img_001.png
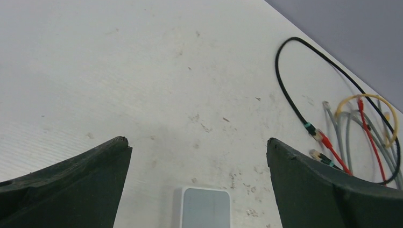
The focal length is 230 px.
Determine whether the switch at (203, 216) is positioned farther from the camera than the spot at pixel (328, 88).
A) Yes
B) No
B)

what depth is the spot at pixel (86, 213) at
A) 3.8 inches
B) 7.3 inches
A)

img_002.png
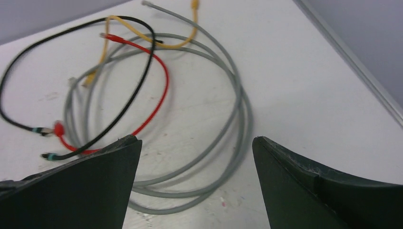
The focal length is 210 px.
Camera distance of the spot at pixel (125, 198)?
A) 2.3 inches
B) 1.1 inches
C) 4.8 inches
C)

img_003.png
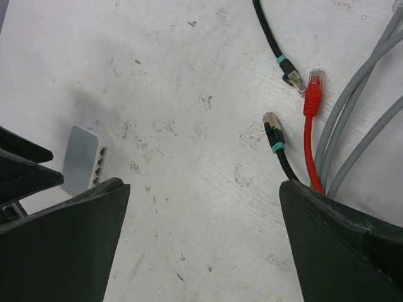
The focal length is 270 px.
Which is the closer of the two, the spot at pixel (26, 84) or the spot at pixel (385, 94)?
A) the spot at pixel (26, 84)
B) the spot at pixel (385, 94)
B)

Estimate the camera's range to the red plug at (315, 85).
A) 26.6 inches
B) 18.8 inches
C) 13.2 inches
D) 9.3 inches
D)

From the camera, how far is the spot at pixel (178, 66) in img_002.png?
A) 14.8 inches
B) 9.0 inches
A)

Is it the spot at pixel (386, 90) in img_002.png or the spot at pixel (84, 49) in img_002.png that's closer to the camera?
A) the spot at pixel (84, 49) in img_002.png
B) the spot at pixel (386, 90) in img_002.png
B)

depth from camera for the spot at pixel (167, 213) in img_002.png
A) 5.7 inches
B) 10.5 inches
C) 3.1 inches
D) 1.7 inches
B)

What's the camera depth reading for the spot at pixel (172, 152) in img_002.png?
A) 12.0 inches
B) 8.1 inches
A)

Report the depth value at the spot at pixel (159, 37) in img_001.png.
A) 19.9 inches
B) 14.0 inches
B)

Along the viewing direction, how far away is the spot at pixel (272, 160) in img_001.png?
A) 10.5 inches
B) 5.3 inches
B)

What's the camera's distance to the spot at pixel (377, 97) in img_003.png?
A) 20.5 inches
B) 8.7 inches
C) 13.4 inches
B)

